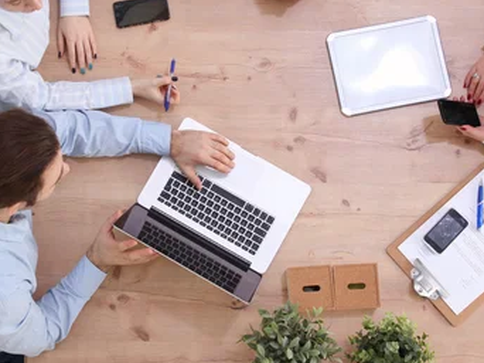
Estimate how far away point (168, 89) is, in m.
1.482
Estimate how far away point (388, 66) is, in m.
1.527
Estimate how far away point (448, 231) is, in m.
1.436
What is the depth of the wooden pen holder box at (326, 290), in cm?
140.0
